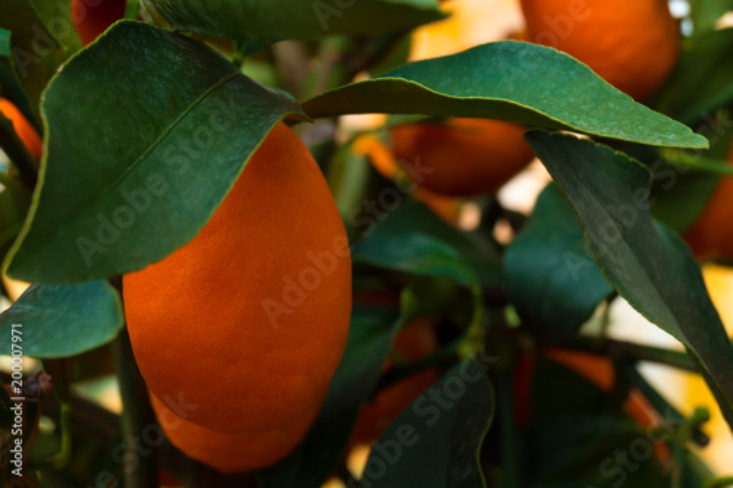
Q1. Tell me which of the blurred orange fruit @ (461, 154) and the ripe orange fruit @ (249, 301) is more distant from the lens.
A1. blurred orange fruit

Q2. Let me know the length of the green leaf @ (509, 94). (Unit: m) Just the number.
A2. 0.047

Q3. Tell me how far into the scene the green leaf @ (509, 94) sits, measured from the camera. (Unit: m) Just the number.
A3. 0.149

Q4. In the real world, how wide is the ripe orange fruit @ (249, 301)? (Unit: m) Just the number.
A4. 0.026

